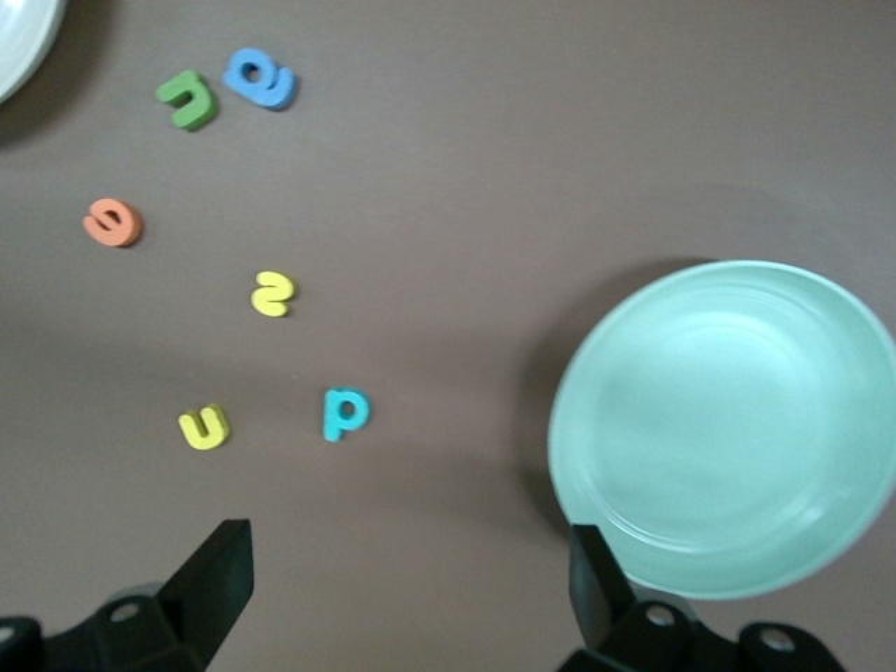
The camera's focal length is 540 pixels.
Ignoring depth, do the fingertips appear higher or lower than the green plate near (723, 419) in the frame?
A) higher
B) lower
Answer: B
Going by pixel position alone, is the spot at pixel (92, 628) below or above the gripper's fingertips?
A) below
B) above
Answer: A
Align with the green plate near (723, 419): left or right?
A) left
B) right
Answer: B
